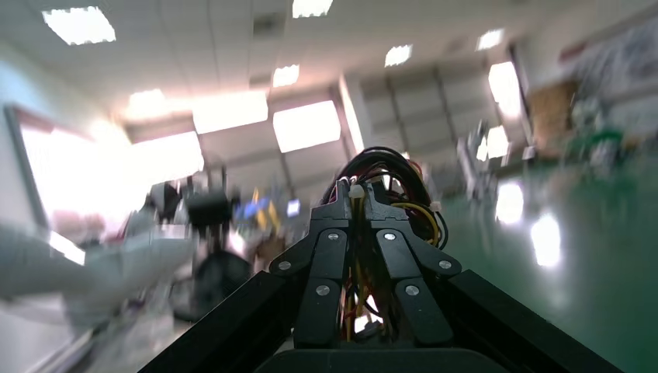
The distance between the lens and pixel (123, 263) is 56.6 cm.
